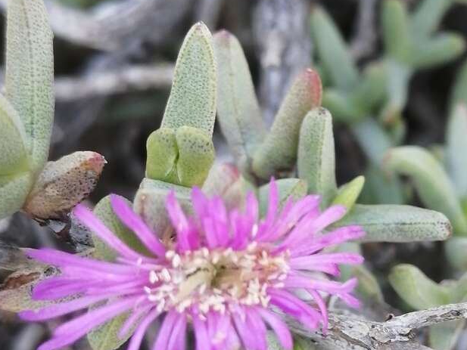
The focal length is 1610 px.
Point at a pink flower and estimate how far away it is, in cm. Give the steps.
Pixel: (201, 281)
Opposite edges: (25, 316), (356, 254)
Span in pixels = sqrt((356 - 25)**2 + (316 - 254)**2) = 337 px
Physical span ~ 3.1 cm
Distance = focal length * physical span / span in pixels = 1610 * 3.1 / 337 = 14.8 cm
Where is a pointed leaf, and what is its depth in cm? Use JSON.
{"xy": [29, 66], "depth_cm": 15.3}
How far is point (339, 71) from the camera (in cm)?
21.1
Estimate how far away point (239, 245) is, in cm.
14.7
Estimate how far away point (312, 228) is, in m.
0.145
